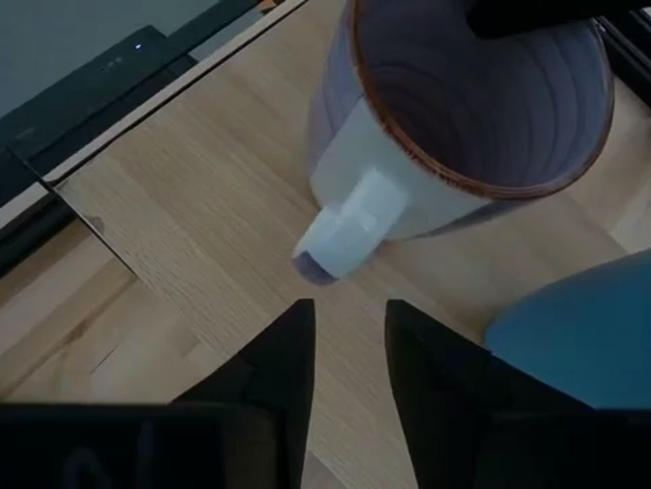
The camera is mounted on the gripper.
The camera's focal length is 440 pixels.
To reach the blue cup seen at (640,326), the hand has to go right.
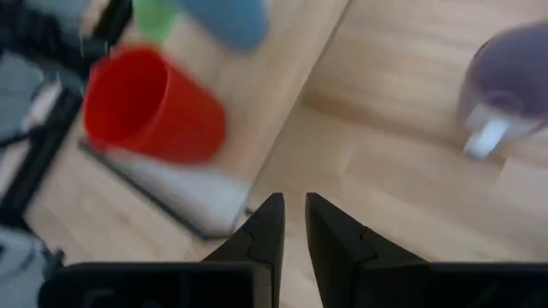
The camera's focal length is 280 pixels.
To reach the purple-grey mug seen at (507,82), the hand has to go right.
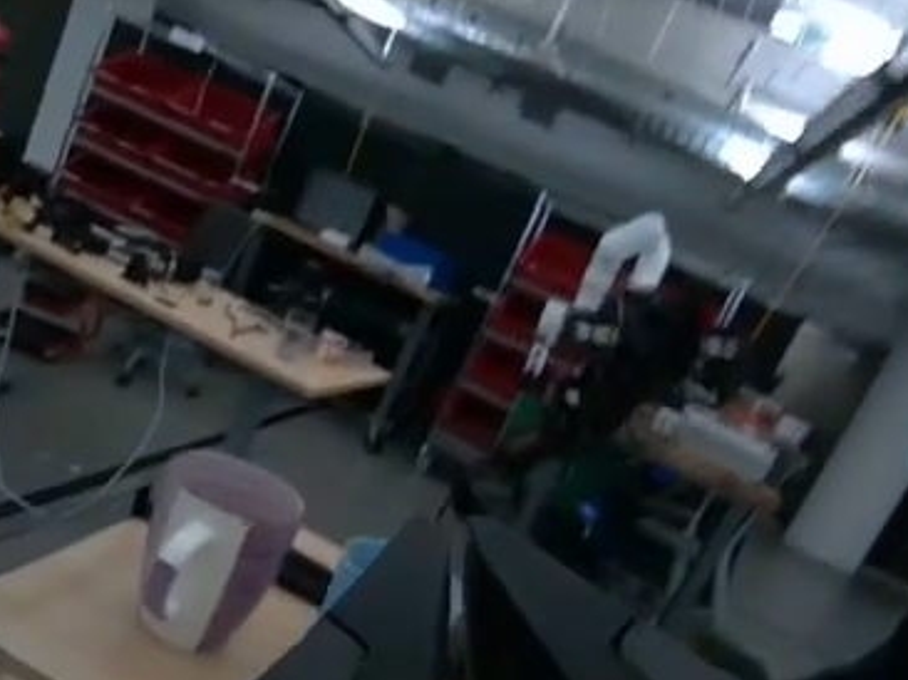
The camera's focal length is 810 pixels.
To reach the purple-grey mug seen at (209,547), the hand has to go left.
